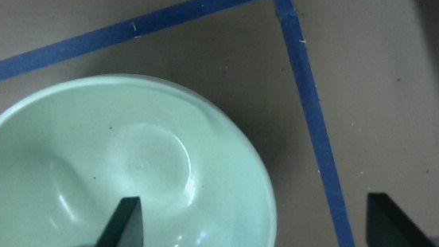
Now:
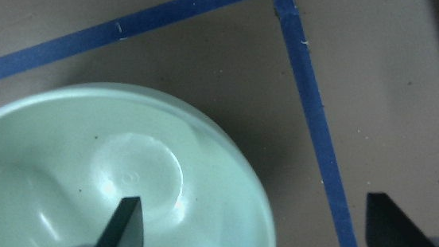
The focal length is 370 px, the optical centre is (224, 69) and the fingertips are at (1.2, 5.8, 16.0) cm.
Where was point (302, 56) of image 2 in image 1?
[300, 54]
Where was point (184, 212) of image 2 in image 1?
[190, 198]
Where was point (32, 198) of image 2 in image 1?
[51, 185]
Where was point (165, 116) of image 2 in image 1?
[176, 108]
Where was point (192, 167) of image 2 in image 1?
[200, 156]
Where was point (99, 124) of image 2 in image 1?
[113, 115]
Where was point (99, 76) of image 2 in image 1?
[114, 70]
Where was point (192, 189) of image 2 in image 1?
[199, 176]
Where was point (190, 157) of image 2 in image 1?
[198, 146]
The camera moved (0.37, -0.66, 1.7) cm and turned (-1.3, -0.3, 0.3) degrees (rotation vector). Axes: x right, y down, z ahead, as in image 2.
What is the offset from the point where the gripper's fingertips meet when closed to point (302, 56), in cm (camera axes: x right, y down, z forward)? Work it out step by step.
Match in image 1: (300, 54)
Lens distortion: small
With the camera's turn undone = (300, 54) rotated by (1.3, 0.3, -0.3) degrees = (302, 45)
Parallax in y = 45 - 56 = -11 px
Pixels from centre = 45 - 69 = -24 px
Depth = (focal length · move down - pixels from centre · move ahead) / parallax = (370 · (-0.66) - (-24) · 1.7) / (-11) = (-244.2 - (-40.8)) / (-11) = -203.4 / (-11) = 18.5 cm
Right of the camera = (x - centre x) · depth / focal length = (302 - 224) · 18.5 / 370 = 3.9 cm
Down from the camera = (y - centre y) · depth / focal length = (56 - 69) · 18.5 / 370 = -0.7 cm
Offset = (right, down, depth) - fingertips = (3.9, -0.7, 18.5) - (1.2, 5.8, 16.0) = (2.7, -6.5, 2.5) cm
Is that point where the fingertips would close? no
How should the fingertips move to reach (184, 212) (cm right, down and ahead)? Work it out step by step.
Match in image 1: (190, 198)
Lens distortion: small
With the camera's turn undone = (190, 198) rotated by (1.3, 0.3, -0.3) degrees = (193, 189)
Parallax in y = 189 - 212 = -23 px
Pixels from centre = 189 - 69 = 120 px
Depth = (focal length · move down - pixels from centre · move ahead) / parallax = (370 · (-0.66) - 120 · 1.7) / (-23) = (-244.2 - 204) / (-23) = -448.2 / (-23) = 19.5 cm
Right of the camera = (x - centre x) · depth / focal length = (184 - 224) · 19.5 / 370 = -2.1 cm
Down from the camera = (y - centre y) · depth / focal length = (212 - 69) · 19.5 / 370 = 7.5 cm
Offset = (right, down, depth) - fingertips = (-2.1, 7.5, 19.5) - (1.2, 5.8, 16.0) = (-3.3, 1.7, 3.5) cm
Is that point where the fingertips would close? no
